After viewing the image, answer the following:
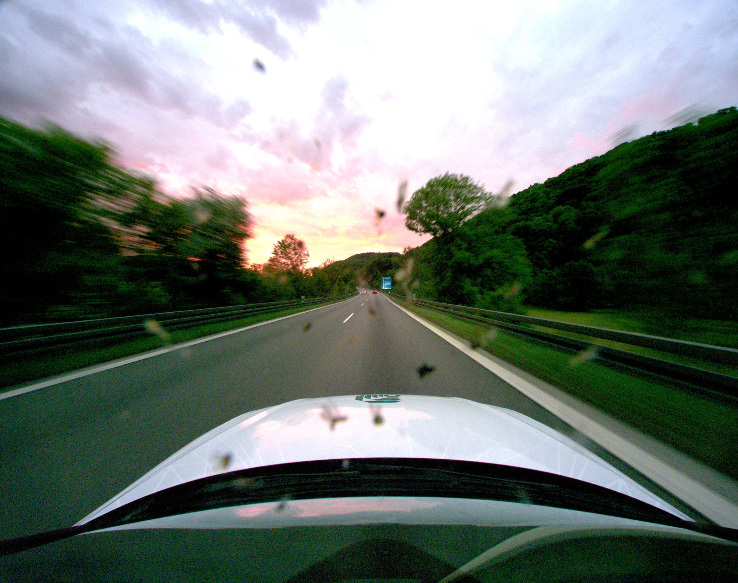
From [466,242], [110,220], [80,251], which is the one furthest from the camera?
[466,242]

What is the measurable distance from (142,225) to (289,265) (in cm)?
2932

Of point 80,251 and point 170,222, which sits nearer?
point 80,251

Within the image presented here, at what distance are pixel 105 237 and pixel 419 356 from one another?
50.4 feet

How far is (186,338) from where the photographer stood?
29.8ft

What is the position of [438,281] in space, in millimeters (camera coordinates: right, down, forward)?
(9122, -1106, 39432)

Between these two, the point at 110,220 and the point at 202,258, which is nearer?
the point at 110,220

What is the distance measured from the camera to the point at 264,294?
2493 cm

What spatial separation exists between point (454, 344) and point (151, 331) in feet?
28.7

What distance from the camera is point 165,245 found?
1495 cm

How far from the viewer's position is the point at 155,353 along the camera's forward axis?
7031mm

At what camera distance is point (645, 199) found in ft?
31.6

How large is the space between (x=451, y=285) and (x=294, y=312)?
60.8 ft

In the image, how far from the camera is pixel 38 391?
439cm

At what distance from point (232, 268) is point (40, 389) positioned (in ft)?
45.7

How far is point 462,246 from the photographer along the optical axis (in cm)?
3032

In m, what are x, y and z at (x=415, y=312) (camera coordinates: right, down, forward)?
(2.91, 1.60, 19.46)

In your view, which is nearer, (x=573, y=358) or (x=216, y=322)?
(x=573, y=358)

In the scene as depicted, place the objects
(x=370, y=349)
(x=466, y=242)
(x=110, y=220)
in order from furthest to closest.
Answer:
(x=466, y=242) → (x=110, y=220) → (x=370, y=349)

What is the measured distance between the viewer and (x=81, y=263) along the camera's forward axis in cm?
1009

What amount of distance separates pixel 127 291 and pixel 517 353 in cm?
1335

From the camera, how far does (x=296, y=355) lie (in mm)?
6632

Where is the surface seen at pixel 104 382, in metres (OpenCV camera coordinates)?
(-4.65, 1.58, 4.76)
